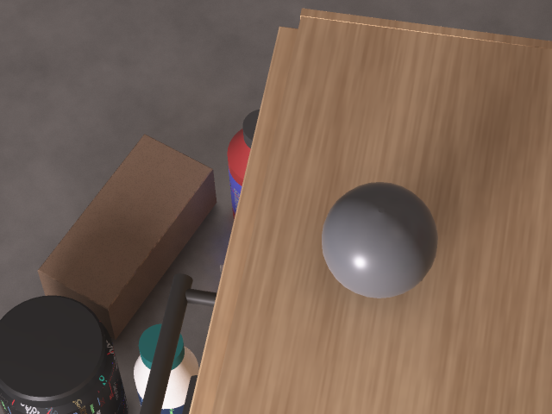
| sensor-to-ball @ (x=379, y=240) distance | 760 mm |
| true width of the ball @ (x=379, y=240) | 55 mm |
